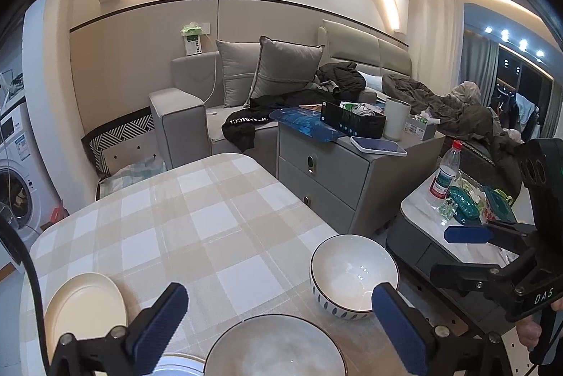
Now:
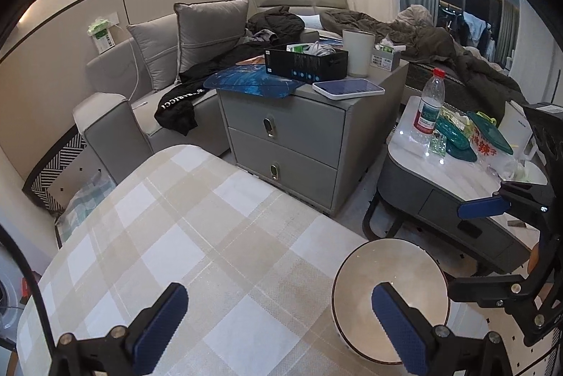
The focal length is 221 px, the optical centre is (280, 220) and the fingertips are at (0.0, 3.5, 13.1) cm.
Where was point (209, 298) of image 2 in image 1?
[231, 250]
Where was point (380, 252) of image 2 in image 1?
[349, 242]
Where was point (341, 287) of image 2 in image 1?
[318, 258]
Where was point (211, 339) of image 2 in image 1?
[222, 274]
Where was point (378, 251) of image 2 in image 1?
[348, 242]
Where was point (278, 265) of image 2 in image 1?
[286, 244]
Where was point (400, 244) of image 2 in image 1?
[366, 241]
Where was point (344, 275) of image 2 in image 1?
[321, 251]
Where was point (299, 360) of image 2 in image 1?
[279, 305]
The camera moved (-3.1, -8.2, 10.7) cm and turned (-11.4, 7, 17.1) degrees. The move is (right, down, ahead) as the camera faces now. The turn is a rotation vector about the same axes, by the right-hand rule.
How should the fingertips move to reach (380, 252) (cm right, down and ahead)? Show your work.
Match in image 1: (349, 242)
Lens distortion: small
Without the rotation = (349, 242) rotated by (11.4, -7, -17.1) degrees = (318, 182)
Shift in y = 182 − 252 = -70 px
Pixels from centre = 182 − 220 = -38 px
Depth = (focal length × move down − pixels from centre × move ahead) / shift = (221 × (-8.2) − (-38) × 10.7) / (-70) = (-1812.2 − (-406.6)) / (-70) = -1405.6 / (-70) = 20.1 cm
Right of the camera ≈ 9.9 cm
Down from the camera ≈ 3.1 cm
Offset = (right, down, depth) − fingertips = (9.9, 3.1, 20.1) − (0.0, 3.5, 13.1) = (9.9, -0.4, 7.0) cm
Would closing now pinch that exact spot? no
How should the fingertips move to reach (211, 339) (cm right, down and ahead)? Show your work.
Match in image 1: (222, 274)
Lens distortion: too large to triangulate
Depth ≈ 20.5 cm
Right of the camera ≈ -7.4 cm
Down from the camera ≈ 12.8 cm
Offset = (right, down, depth) − fingertips = (-7.4, 12.8, 20.5) − (0.0, 3.5, 13.1) = (-7.4, 9.3, 7.4) cm
Would closing now pinch that exact spot? no
